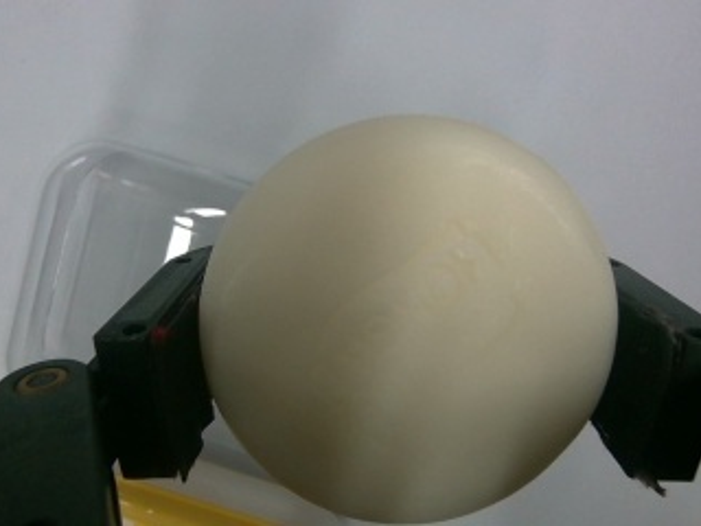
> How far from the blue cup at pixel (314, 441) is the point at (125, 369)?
There isn't a blue cup in this view.
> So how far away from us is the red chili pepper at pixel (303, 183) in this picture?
I don't see the red chili pepper anywhere in the frame.
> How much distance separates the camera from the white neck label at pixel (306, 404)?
I don't see any white neck label in this image.
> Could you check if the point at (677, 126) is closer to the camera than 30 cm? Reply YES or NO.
YES
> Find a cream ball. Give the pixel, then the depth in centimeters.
(408, 318), 6.7 cm
